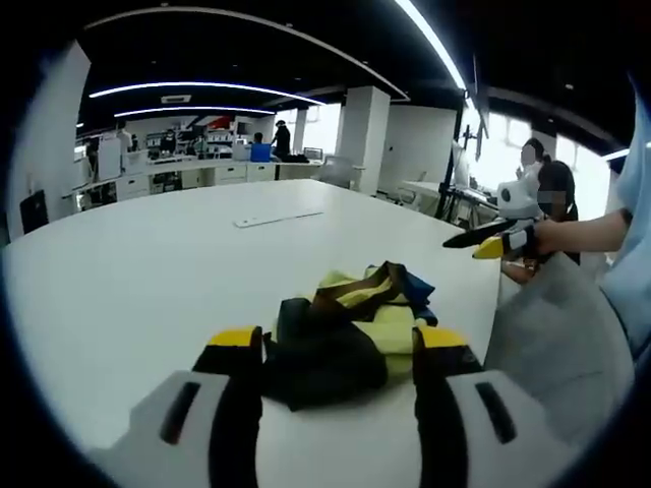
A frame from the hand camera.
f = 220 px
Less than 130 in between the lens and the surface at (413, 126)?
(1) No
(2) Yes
(1) No
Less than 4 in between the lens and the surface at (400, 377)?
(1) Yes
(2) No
(2) No
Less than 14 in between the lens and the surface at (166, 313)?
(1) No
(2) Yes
(2) Yes
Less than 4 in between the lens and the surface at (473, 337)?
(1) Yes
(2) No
(2) No
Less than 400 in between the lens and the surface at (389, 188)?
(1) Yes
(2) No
(1) Yes
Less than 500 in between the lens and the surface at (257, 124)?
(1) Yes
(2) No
(1) Yes
